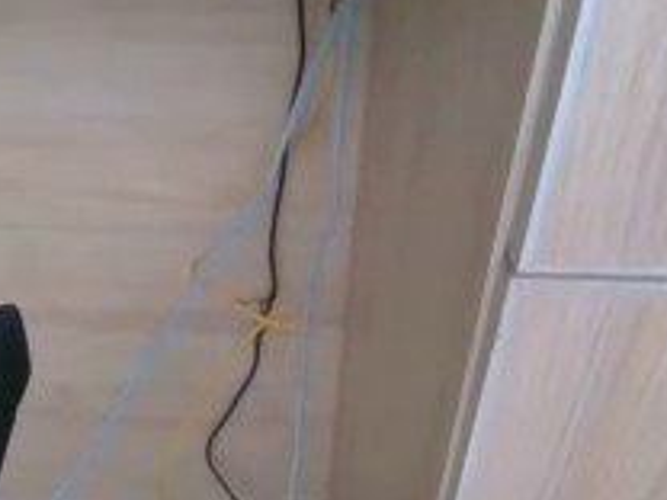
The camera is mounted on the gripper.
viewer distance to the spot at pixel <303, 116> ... 86.5cm
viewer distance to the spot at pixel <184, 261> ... 96.9cm
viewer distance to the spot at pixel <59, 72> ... 84.7cm
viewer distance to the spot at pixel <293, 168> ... 89.4cm
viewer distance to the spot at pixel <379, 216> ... 73.9cm
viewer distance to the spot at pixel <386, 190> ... 70.4cm
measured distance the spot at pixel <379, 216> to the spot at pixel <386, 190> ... 3.9cm
